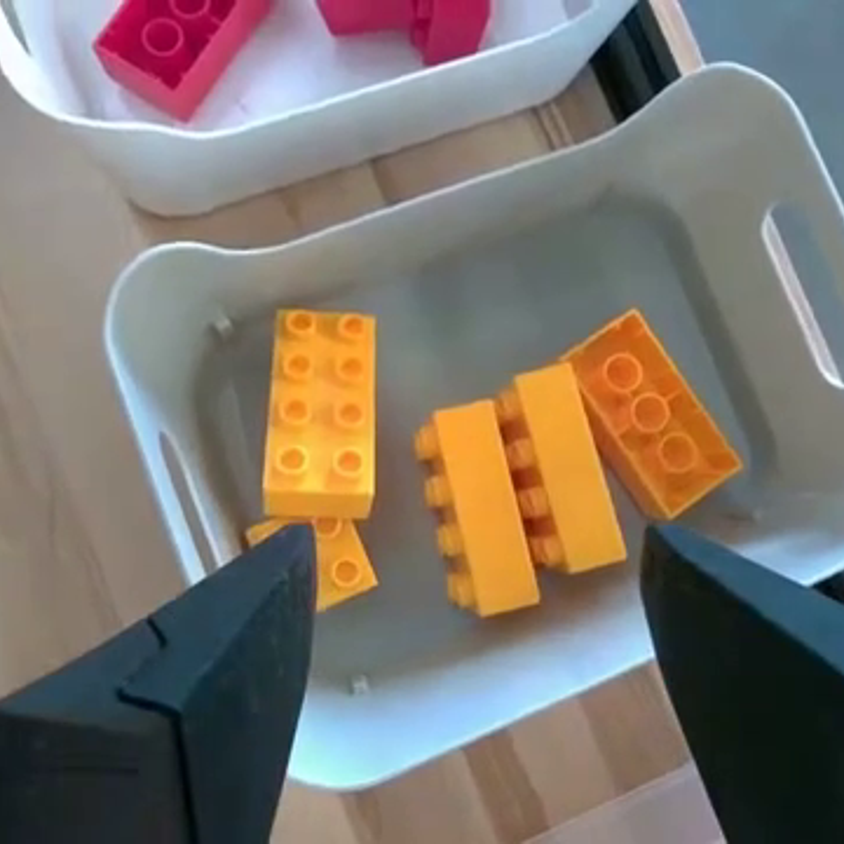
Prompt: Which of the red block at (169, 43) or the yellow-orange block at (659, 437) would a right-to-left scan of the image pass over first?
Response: the yellow-orange block

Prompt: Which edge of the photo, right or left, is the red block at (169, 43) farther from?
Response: right

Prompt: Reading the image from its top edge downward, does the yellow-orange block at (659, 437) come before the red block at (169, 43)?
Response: no

